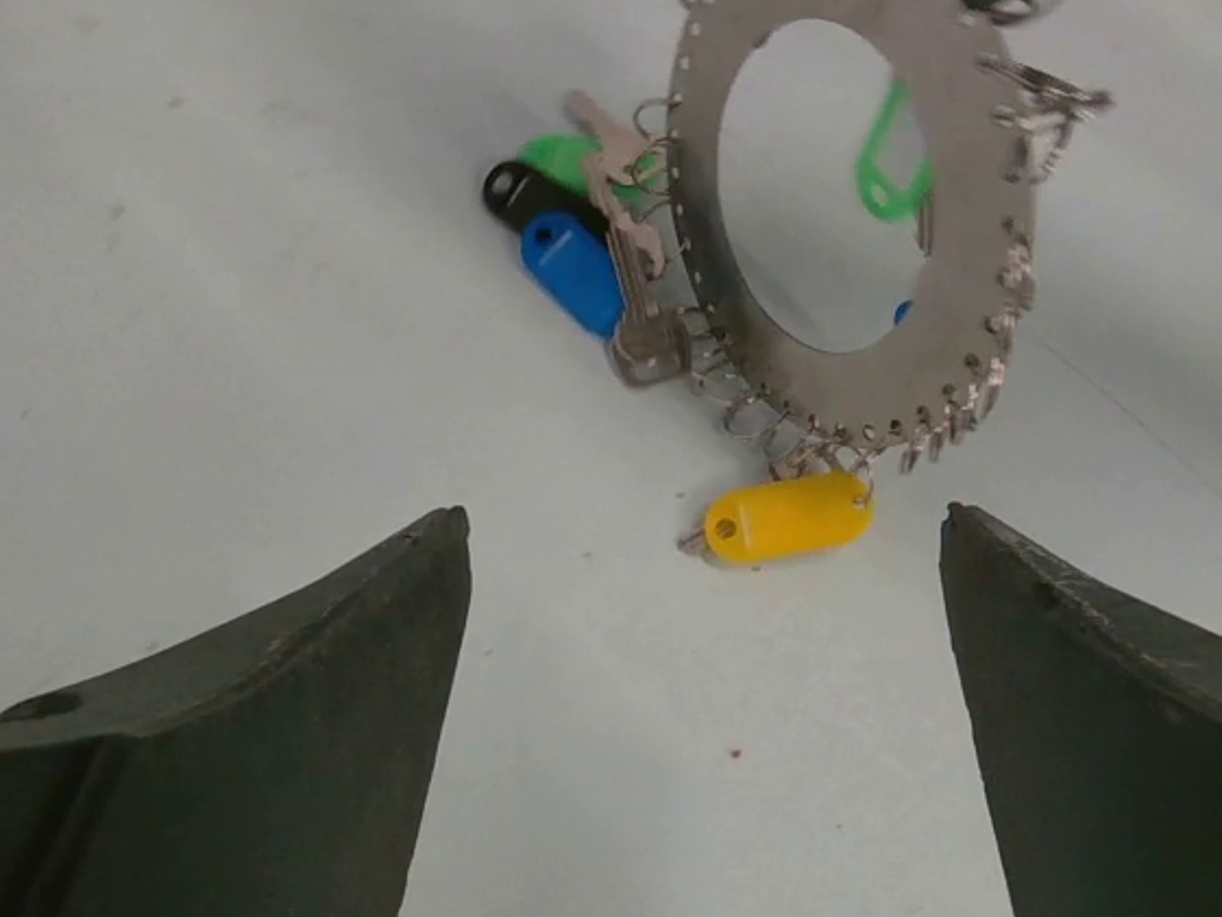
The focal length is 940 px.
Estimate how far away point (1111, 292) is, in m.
0.328
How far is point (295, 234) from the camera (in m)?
0.306
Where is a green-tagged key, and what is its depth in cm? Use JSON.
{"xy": [889, 155], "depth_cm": 34.3}
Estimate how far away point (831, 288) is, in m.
0.317
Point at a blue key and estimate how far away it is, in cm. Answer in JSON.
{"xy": [563, 253], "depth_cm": 29.6}
